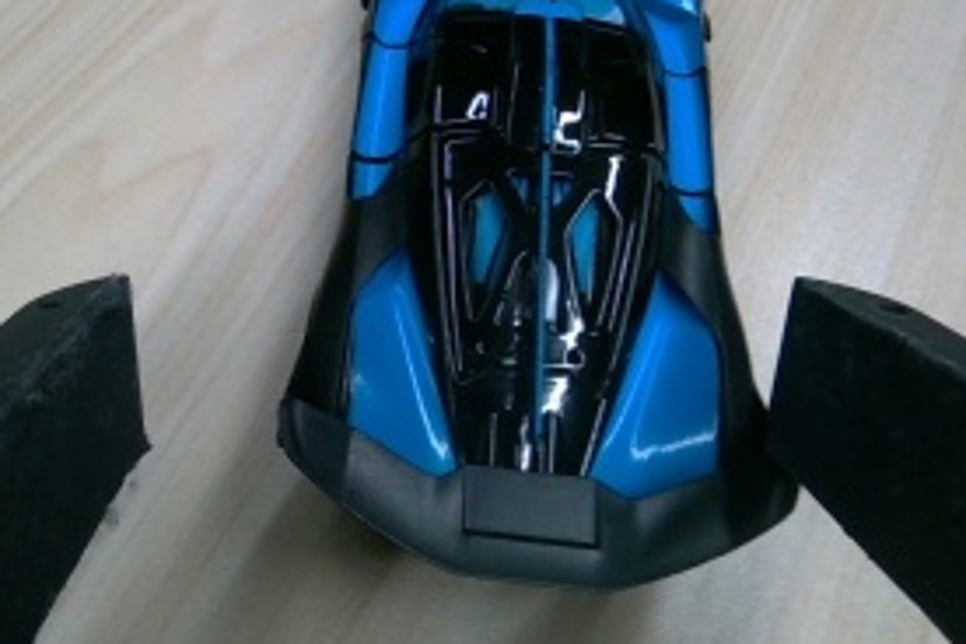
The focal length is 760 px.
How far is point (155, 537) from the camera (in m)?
0.125
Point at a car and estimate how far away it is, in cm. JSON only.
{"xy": [526, 411], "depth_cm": 10.4}
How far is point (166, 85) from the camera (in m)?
0.165
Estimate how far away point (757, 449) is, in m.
0.092
